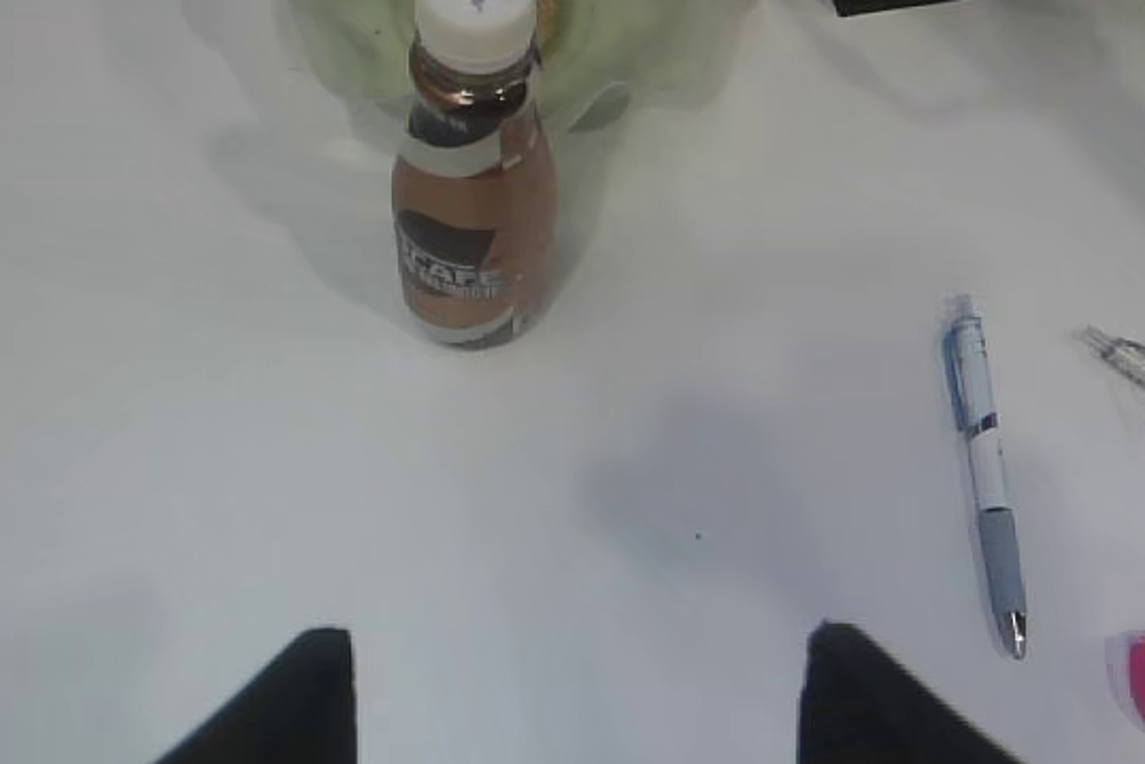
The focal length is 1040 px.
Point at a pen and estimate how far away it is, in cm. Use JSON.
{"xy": [969, 364], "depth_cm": 42.4}
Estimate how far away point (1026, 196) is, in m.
0.469
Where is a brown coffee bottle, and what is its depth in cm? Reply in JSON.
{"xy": [471, 171], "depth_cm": 31.9}
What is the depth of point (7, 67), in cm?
45.0
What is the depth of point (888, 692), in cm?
10.1
